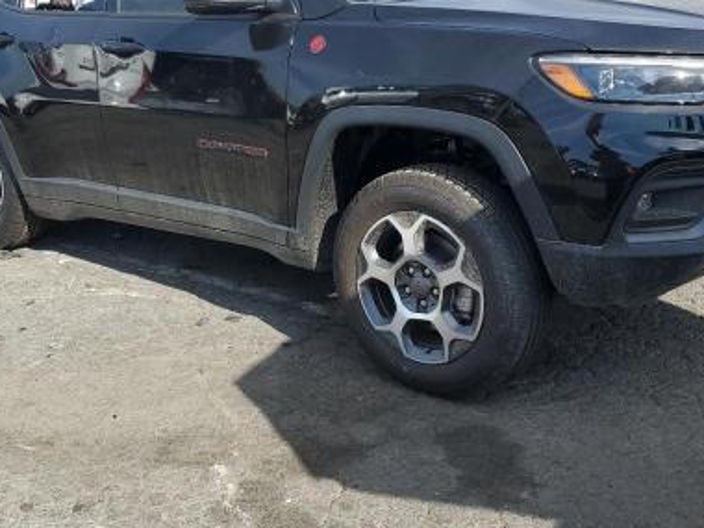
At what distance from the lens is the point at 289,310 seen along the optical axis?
4.64m

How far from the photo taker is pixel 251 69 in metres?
3.89

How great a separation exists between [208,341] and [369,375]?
798mm

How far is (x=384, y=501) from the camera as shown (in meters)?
3.06

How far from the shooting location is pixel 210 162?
4170 millimetres

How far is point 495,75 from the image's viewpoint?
10.6ft

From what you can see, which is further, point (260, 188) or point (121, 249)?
point (121, 249)

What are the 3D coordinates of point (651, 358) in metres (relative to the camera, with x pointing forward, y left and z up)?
(3.96, -1.16, -0.37)

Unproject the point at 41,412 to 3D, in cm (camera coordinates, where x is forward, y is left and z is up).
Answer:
(372, 114, -54)

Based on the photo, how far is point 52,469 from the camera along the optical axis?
3301 mm

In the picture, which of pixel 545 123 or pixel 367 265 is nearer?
pixel 545 123

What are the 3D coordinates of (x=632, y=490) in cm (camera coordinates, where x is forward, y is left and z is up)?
(305, -83, -67)

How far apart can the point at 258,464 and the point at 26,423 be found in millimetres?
935

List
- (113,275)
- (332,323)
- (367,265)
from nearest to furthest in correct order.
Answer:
(367,265), (332,323), (113,275)

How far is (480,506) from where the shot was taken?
3006mm

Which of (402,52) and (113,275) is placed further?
(113,275)

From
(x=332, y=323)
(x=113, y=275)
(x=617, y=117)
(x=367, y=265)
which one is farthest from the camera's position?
(x=113, y=275)

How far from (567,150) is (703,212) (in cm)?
46

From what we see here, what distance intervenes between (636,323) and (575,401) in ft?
2.71

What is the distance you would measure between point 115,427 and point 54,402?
354 millimetres

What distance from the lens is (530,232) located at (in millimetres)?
3346

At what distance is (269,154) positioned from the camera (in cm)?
392

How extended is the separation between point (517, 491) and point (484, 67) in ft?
4.39
